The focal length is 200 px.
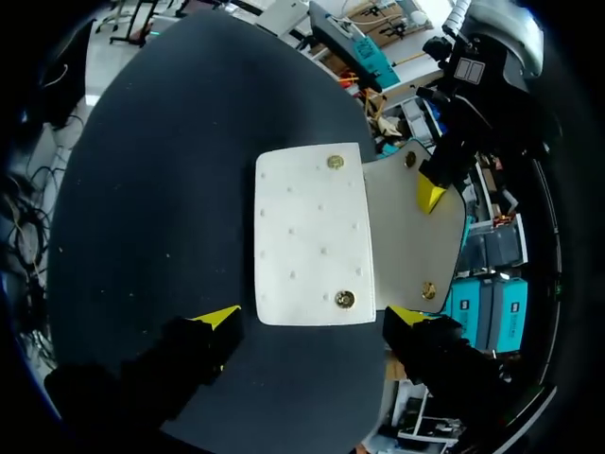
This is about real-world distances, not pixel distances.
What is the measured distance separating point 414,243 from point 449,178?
0.259ft

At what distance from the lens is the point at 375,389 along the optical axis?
0.428 meters

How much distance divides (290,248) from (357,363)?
35.0 cm

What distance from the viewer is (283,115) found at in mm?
329

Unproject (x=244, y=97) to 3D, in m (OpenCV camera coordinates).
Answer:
(-0.117, -0.232, 0.267)

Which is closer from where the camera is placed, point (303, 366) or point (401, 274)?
point (401, 274)

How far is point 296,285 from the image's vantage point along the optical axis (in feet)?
0.659

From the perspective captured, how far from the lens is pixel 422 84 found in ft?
7.212

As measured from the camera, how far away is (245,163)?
25.8 cm

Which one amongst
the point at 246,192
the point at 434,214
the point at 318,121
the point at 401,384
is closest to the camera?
the point at 434,214

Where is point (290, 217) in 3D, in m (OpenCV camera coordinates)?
(-0.024, -0.019, 0.214)

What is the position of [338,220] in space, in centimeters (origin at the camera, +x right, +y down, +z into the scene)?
(2.6, -1.4, 20.5)

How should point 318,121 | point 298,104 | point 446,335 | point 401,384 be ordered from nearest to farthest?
point 446,335 < point 298,104 < point 318,121 < point 401,384

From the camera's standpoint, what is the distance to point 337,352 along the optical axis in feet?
1.098

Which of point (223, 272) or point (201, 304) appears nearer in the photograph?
point (201, 304)

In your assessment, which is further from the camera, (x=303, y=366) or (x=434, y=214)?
(x=303, y=366)

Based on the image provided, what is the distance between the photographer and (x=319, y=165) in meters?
0.217

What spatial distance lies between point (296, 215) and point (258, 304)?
10.5cm

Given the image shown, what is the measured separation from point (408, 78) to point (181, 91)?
354.9cm

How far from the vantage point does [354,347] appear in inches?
14.81

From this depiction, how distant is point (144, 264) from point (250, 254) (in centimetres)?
13.6

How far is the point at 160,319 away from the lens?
5.83 inches
